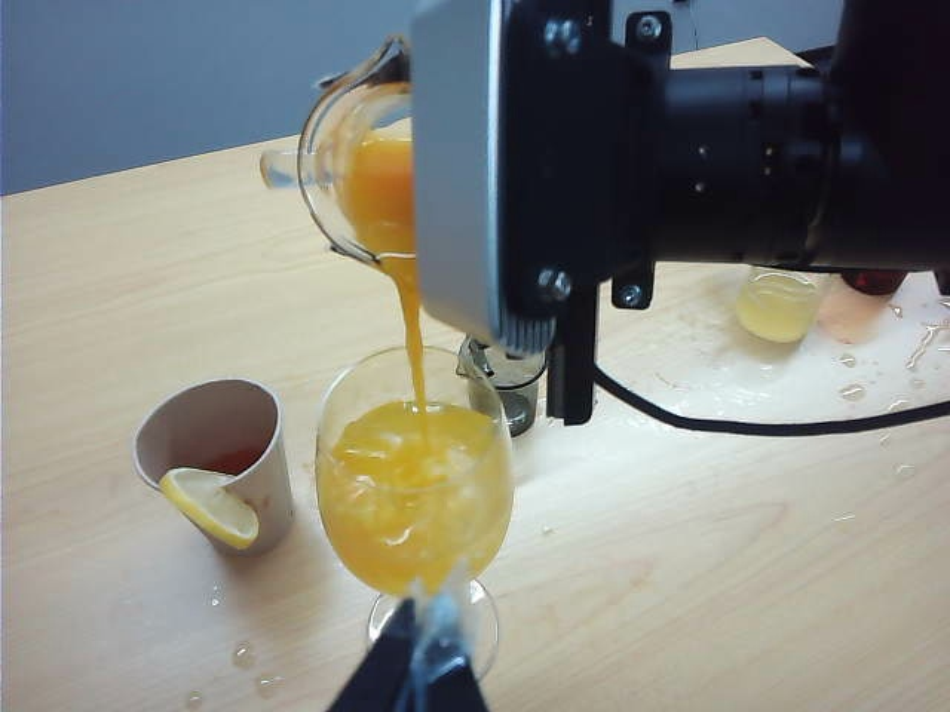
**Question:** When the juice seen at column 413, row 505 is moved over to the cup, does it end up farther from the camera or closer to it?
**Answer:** farther

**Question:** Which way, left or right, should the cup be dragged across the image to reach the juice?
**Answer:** right

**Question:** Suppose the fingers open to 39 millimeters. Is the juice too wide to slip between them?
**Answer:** yes

